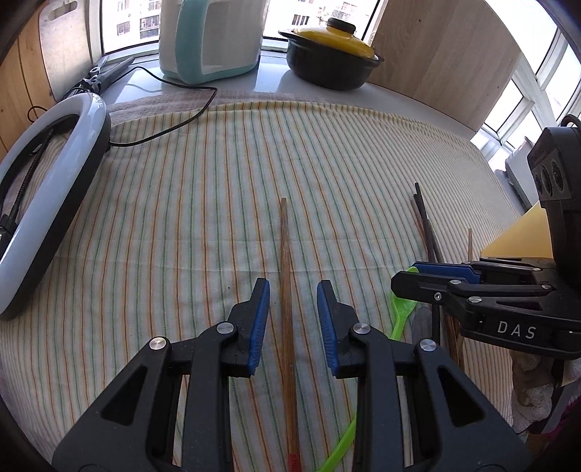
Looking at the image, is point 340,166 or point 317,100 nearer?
point 340,166

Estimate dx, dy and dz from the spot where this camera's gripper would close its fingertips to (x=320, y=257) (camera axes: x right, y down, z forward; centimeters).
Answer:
(2.0, -1.5, 2.4)

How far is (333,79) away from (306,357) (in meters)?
0.369

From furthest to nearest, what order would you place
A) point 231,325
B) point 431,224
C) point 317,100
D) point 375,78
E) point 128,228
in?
point 375,78
point 317,100
point 431,224
point 128,228
point 231,325

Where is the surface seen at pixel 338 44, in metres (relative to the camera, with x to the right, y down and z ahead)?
(0.072, -0.281, 0.250)

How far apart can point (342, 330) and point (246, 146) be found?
0.172 metres

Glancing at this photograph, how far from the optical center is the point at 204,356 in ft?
0.203

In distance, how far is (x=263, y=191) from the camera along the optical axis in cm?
17.1

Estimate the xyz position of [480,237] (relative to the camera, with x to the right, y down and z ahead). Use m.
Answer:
(0.254, 0.011, 0.221)

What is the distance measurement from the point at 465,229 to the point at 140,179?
34.8 cm

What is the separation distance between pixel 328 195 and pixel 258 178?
6.0 cm

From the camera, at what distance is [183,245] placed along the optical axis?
0.442 feet

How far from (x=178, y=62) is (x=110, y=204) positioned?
182 millimetres

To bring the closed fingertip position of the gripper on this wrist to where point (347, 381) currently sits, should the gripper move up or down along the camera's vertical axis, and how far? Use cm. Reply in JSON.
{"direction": "down", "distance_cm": 6.0}

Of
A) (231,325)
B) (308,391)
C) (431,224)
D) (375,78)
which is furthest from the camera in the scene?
(375,78)

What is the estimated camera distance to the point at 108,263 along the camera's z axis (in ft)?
0.368

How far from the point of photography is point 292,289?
139 millimetres

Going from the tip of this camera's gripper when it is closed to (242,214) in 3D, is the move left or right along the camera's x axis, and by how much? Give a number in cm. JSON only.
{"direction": "left", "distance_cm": 3.4}

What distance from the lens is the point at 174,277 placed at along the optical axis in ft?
0.403

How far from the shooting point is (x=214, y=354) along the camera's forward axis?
2.50 inches

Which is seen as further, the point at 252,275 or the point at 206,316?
the point at 252,275

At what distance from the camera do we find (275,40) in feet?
1.218

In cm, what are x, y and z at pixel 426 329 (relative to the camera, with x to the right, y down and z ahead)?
(10.6, 7.9, 14.1)

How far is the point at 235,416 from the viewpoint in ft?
0.295

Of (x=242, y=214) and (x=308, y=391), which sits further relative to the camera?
(x=242, y=214)

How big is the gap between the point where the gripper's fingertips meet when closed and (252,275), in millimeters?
26
